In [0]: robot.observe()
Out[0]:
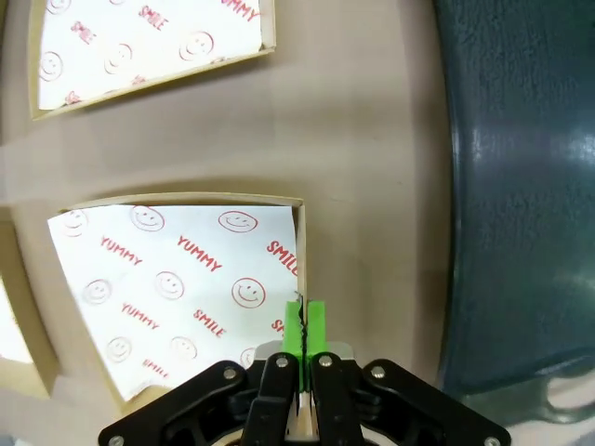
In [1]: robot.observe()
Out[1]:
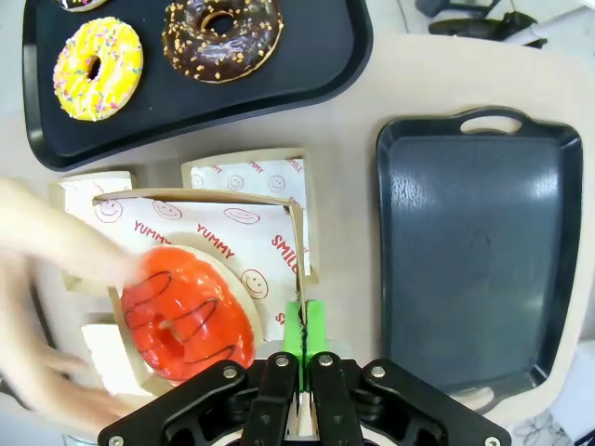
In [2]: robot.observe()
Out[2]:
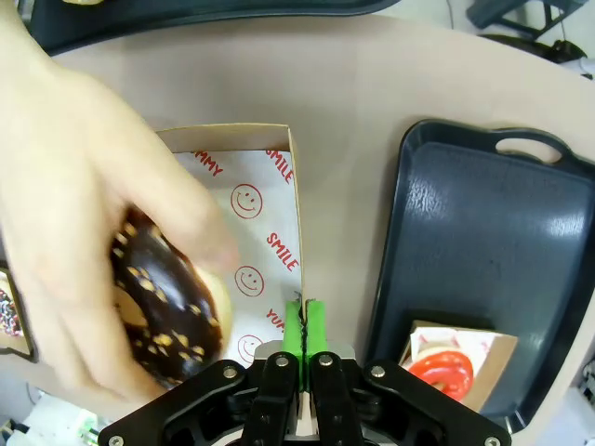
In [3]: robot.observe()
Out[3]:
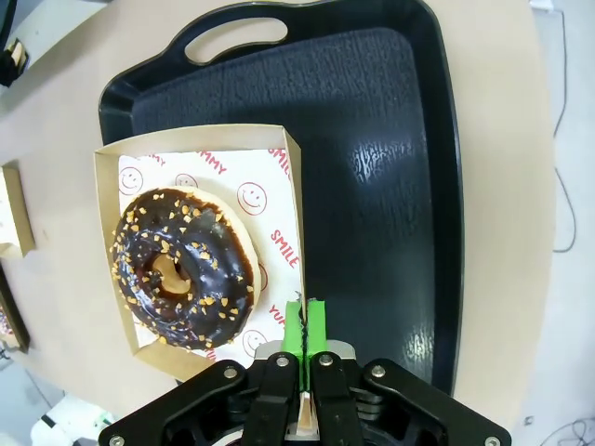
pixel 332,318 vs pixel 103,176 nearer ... pixel 103,176
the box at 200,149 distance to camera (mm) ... 157
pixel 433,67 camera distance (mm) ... 185
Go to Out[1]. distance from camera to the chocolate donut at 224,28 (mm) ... 304
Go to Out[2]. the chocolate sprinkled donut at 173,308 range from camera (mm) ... 129
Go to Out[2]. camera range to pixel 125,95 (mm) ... 305
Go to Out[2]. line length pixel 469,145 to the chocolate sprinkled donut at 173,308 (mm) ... 291
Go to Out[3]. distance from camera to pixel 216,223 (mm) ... 145
